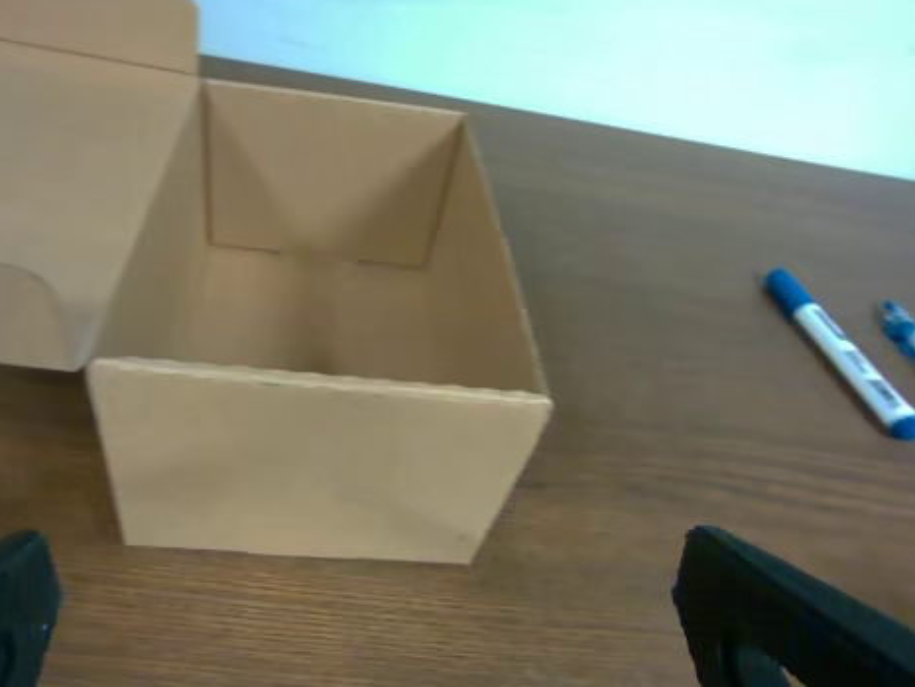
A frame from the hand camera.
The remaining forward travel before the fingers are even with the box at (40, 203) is 6 inches.
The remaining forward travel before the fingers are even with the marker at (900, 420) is 9 inches.
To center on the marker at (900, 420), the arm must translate right.
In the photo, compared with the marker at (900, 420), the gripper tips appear lower.
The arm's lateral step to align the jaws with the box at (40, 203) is 5 inches to the left.
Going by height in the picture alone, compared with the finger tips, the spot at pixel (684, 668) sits lower.
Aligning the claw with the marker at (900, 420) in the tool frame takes 12 inches to the right and 5 inches down.
